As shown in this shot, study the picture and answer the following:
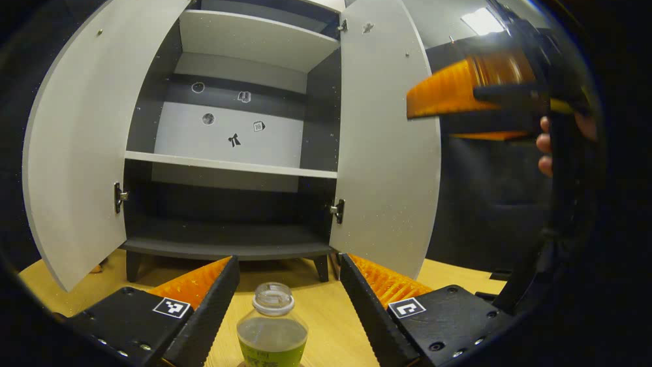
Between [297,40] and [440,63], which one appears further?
[440,63]

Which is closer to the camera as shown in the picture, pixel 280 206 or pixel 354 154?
pixel 354 154

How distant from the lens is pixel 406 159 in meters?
0.305

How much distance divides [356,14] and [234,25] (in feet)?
1.123

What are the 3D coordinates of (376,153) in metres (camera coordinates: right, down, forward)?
(0.093, -0.060, 0.366)

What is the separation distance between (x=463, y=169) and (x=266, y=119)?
37.95 inches

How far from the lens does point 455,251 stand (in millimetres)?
893

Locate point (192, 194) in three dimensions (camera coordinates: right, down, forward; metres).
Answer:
(-0.373, 0.043, 0.504)

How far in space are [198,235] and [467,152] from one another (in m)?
1.164

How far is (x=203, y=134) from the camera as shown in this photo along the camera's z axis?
52.3cm

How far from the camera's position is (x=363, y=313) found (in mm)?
99

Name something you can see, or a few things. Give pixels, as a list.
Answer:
- green label (273, 360)

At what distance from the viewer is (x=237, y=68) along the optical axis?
53.2 centimetres

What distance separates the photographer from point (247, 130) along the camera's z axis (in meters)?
0.584

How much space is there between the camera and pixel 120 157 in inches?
8.19

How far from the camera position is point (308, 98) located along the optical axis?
645 millimetres

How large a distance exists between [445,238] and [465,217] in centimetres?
16.0
